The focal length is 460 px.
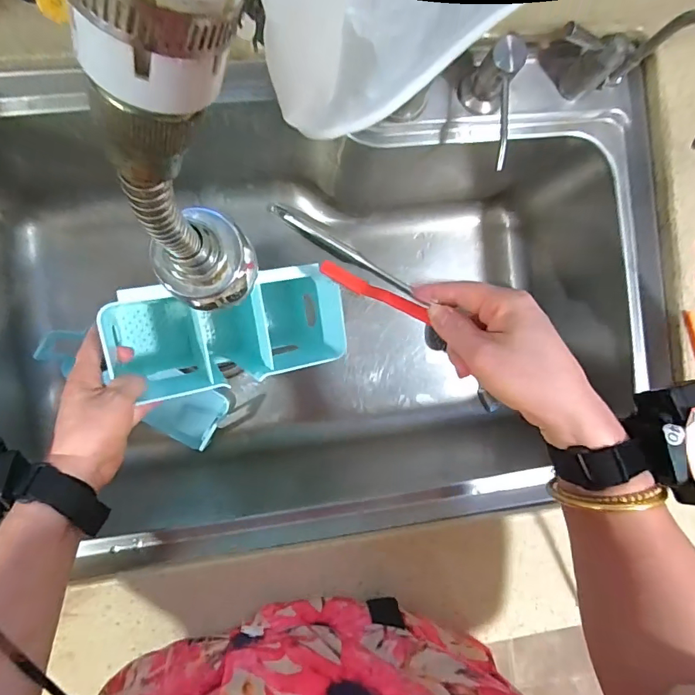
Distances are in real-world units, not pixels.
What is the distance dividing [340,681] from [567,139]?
49.1 centimetres

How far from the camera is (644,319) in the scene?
0.457m

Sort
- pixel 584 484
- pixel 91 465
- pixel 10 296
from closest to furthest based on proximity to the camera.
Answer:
pixel 584 484 < pixel 91 465 < pixel 10 296

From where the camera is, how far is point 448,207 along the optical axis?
2.051 feet

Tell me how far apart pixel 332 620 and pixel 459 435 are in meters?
0.382

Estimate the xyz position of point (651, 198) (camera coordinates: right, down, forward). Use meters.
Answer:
(0.297, -0.146, 0.445)

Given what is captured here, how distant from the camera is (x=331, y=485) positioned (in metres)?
0.647

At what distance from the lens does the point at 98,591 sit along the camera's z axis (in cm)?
37.2

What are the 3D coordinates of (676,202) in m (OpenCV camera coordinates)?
(0.310, -0.137, 0.429)

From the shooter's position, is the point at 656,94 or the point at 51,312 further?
the point at 51,312

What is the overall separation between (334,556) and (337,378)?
0.282 meters

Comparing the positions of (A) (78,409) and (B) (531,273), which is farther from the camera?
(B) (531,273)

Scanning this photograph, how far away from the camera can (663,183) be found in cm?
43.5

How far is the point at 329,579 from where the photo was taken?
380mm

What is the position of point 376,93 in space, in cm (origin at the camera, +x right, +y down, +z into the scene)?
(0.9, -7.9, 14.1)

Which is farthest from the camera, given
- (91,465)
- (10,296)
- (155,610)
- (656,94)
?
(10,296)

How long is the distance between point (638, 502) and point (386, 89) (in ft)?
0.828

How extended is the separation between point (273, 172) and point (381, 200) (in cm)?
13.3

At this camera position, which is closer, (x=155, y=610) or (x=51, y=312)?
(x=155, y=610)

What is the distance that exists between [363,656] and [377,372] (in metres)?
0.429

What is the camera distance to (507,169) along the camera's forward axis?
20.68 inches

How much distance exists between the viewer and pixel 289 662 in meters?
0.215

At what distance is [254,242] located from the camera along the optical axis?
25.18 inches
